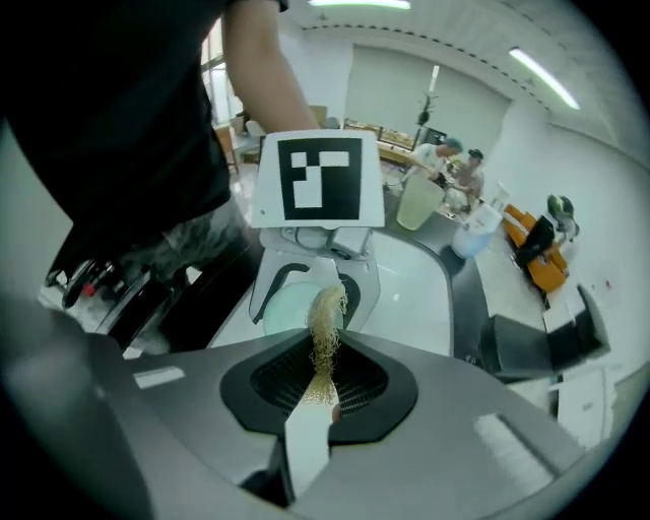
Let me know the depth of the spot at (x=245, y=170).
[A] 2.207 meters
[B] 8.167 meters
[C] 4.246 meters
[D] 1.148 meters
A

Depth estimate for the spot at (x=317, y=181), please.
[A] 0.051 meters
[B] 0.016 meters
[C] 0.029 meters
[D] 0.093 meters
D

What's the 3D distance the spot at (x=465, y=215) to the spot at (x=274, y=351)?
[A] 10.683 meters
[B] 3.155 meters
[C] 5.805 meters
[D] 19.658 meters
B

Is the spot at (x=258, y=184) further back in the scene than the spot at (x=361, y=267)?
[A] No
[B] Yes
A

